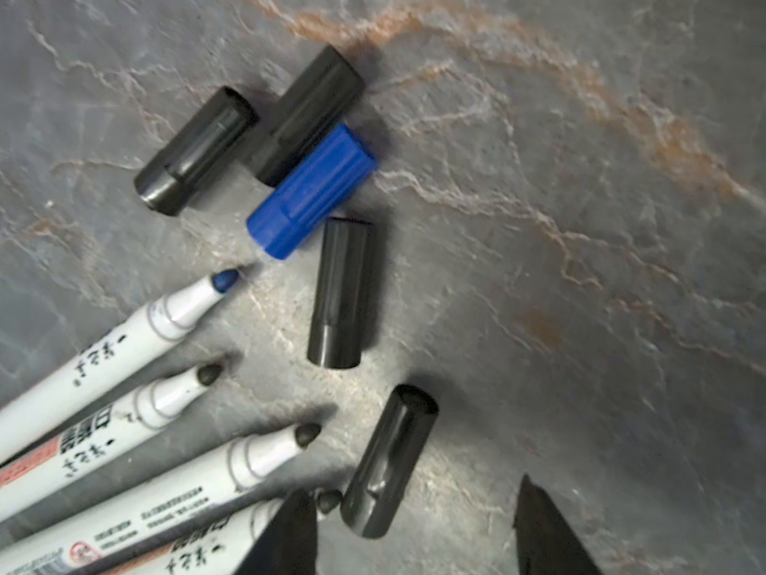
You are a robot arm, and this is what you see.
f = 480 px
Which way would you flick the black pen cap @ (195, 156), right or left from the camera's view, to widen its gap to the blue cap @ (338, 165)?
Left.
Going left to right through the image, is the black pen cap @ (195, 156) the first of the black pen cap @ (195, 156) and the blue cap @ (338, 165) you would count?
Yes.
